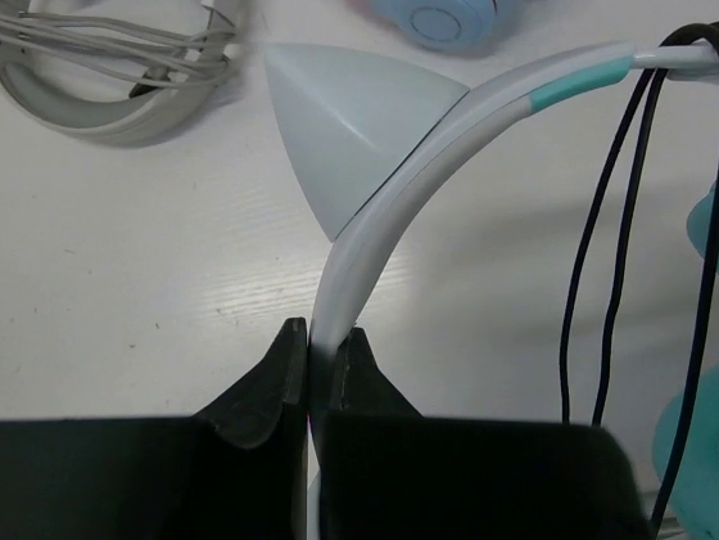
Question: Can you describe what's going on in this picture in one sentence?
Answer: A dark gripper holds a curved white band with a teal section and a pointed ear shape over a white surface, with a bundled wire, dark cords and some blue and teal rounded objects around it.

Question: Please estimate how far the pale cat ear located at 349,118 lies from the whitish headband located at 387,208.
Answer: 2.2 cm.

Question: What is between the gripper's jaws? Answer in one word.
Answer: Headband

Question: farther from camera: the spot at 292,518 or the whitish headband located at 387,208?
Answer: The whitish headband located at 387,208.

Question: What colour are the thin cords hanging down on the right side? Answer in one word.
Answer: Black

